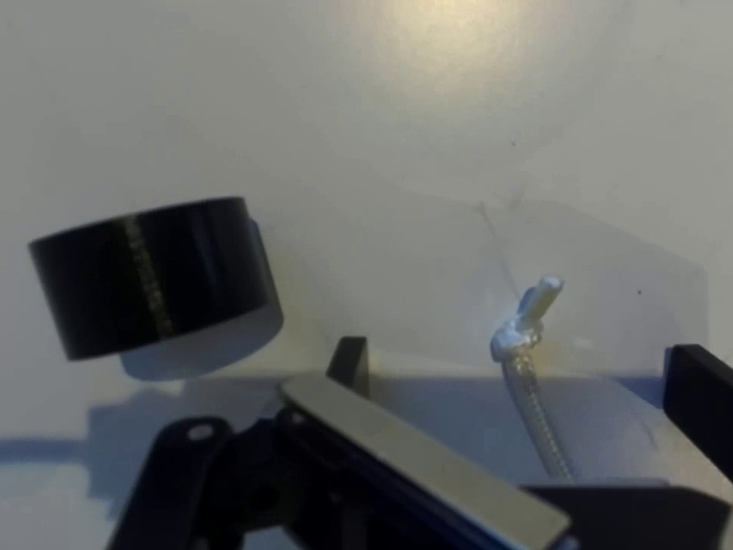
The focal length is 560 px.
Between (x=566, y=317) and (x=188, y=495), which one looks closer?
(x=188, y=495)

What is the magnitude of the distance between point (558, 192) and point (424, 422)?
0.238 feet

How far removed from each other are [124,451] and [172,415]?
18 millimetres

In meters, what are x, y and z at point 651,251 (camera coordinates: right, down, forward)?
(0.075, -0.006, 0.143)

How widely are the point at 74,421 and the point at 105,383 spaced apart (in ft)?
0.049

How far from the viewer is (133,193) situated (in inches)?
6.13

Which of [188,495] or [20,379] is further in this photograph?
[20,379]

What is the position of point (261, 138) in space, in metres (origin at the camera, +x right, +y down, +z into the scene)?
(-0.027, -0.036, 0.150)

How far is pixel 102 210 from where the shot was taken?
15.7 cm

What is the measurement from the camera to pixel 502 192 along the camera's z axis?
0.145 meters

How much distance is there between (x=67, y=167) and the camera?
156 mm

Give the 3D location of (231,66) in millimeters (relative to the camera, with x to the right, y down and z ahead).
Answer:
(-34, -54, 148)

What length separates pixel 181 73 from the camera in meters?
0.150

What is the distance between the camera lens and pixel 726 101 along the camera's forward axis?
0.444 feet

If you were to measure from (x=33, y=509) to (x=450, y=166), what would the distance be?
0.506 ft

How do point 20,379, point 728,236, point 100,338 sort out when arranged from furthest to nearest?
point 20,379, point 728,236, point 100,338

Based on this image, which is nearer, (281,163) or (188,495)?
(188,495)

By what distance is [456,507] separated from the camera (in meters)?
0.076

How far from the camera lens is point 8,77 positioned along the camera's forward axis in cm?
15.4

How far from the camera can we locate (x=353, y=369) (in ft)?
0.425

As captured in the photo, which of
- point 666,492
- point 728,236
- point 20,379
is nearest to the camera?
point 666,492

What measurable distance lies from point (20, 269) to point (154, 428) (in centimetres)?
5.7

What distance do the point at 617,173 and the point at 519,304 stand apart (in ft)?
0.140
